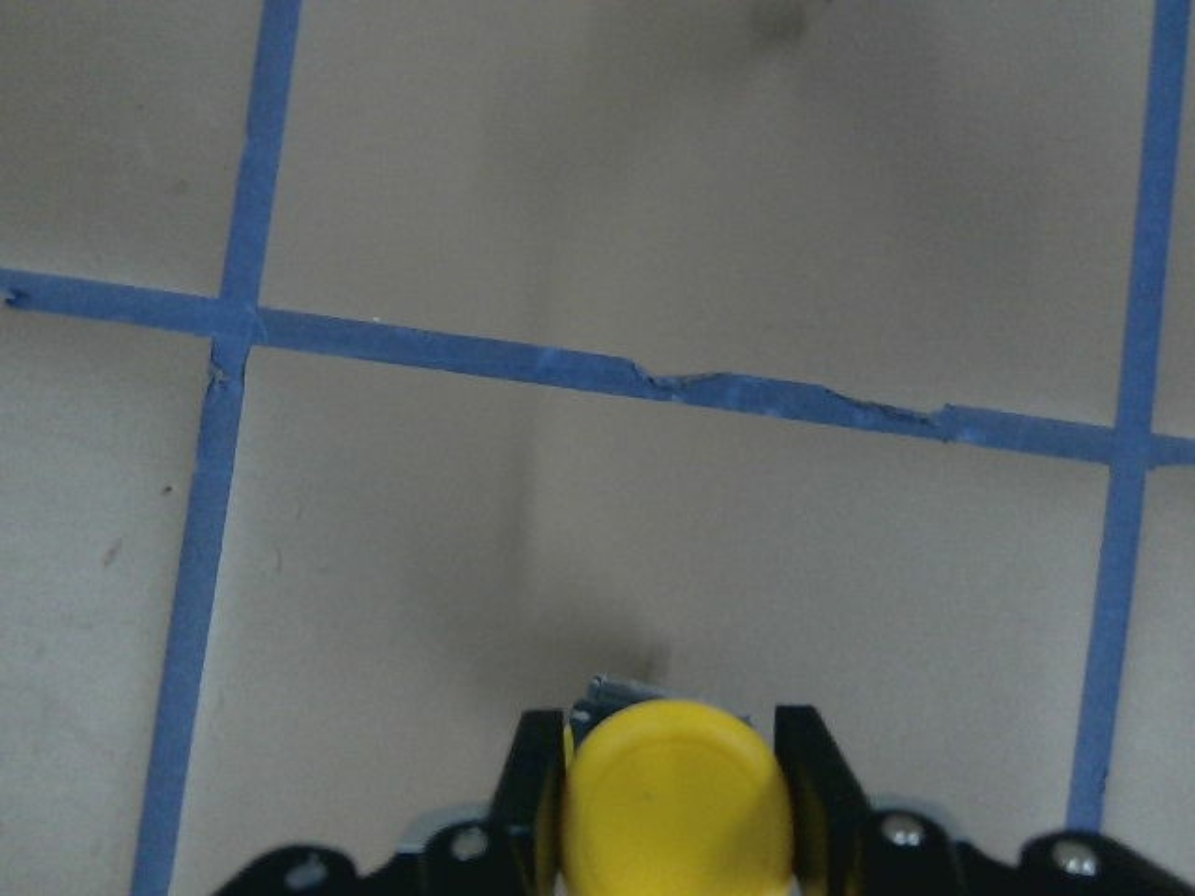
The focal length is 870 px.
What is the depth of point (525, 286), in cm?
22.6
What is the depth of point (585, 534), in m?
0.226
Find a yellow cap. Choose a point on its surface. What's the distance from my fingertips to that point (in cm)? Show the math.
Where the fingertips would meet: at (665, 760), depth ≈ 16.0 cm
Yellow cap: at (678, 811), depth ≈ 14.1 cm
Forward = object depth - fingertip depth = 14.1 - 16.0 = -1.9 cm
Right of the fingertips ≈ 0.1 cm
Down from the fingertips ≈ 0.2 cm
Distance = √(forward² + right² + down²) = √((-1.9)² + 0.1² + 0.2²) = 1.9 cm
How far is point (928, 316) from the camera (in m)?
0.228
